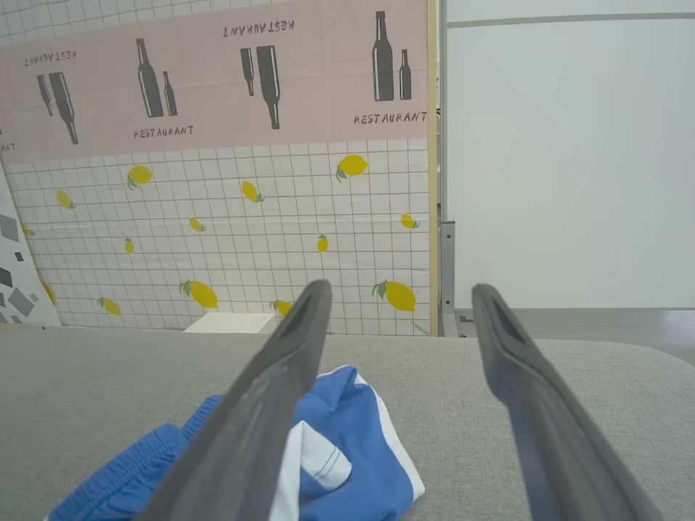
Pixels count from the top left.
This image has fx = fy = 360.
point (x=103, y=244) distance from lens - 45.1 inches.
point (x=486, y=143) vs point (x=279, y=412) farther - Point (x=486, y=143).
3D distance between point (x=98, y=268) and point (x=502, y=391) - 53.7 inches.
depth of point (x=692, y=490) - 8.7 inches.
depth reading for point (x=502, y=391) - 3.1 inches.
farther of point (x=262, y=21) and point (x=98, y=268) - Point (x=98, y=268).
